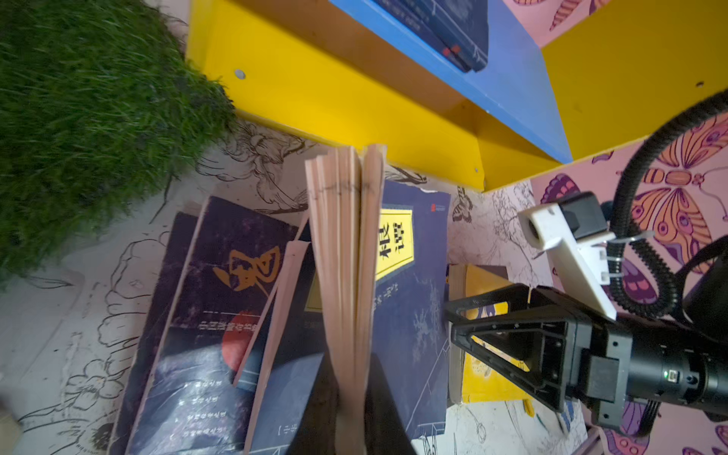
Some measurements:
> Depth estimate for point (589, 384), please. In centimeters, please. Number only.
16.6
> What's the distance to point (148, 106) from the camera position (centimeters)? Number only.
16.3
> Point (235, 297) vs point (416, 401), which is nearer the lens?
point (235, 297)
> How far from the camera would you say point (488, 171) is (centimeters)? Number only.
49.8
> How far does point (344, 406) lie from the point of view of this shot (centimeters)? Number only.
7.3
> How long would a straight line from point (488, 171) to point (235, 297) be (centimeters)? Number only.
49.8
